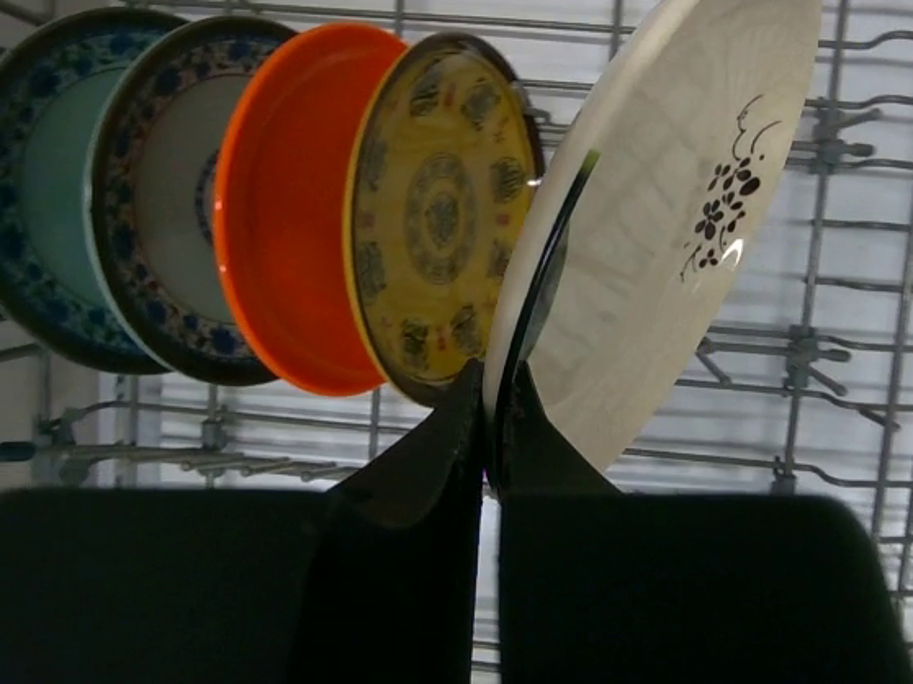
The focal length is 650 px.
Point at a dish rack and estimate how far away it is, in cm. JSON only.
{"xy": [868, 372], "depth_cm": 35.8}
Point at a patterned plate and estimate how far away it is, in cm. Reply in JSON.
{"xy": [449, 151], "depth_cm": 26.9}
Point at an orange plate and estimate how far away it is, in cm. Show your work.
Location: (300, 110)
Endpoints: (291, 382), (317, 28)
Apparent span = √((317 - 291)² + (382 - 28)²) = 355 px
Real span ≈ 12.7 cm
Distance = focal length · real span / apparent span = 650 · 12.7 / 355 = 23.3 cm
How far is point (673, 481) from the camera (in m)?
0.36
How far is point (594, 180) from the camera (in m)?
0.16
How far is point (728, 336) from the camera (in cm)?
35.6
